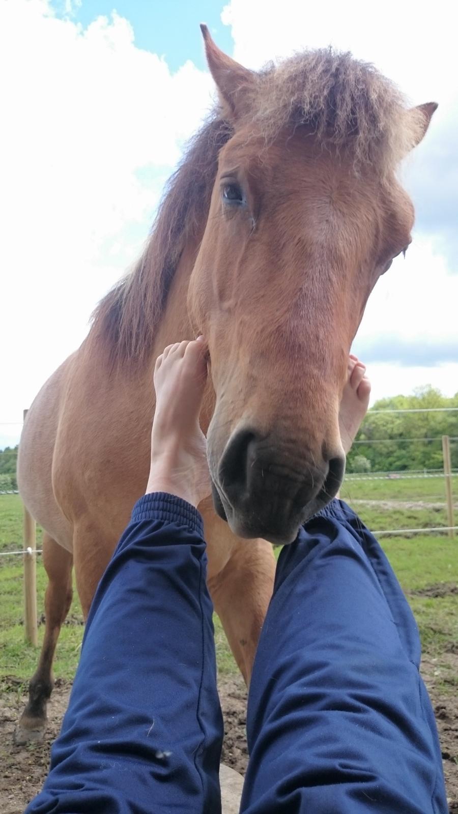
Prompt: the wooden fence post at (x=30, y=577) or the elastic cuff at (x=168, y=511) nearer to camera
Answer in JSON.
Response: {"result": "elastic cuff"}

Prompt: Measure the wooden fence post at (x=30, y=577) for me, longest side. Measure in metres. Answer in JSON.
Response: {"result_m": 1.17}

